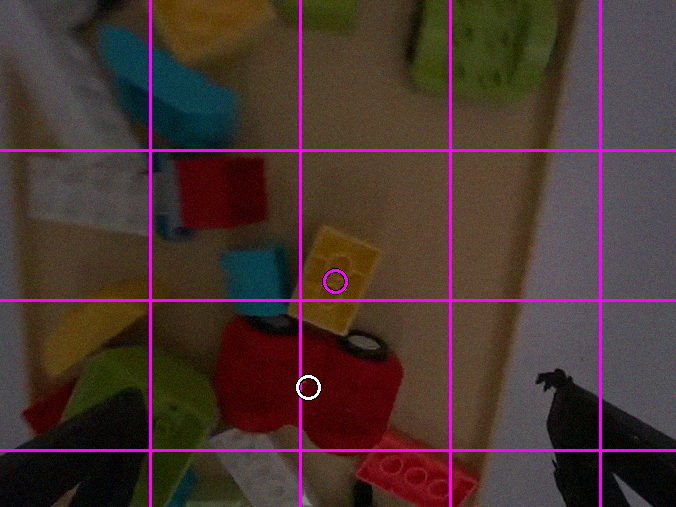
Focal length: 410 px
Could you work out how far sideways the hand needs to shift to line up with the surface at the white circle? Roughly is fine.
left: 20 mm

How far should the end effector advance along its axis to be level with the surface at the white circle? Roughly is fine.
about 91 mm

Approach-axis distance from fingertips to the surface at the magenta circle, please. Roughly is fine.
about 106 mm

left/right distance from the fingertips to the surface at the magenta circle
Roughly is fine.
left: 6 mm

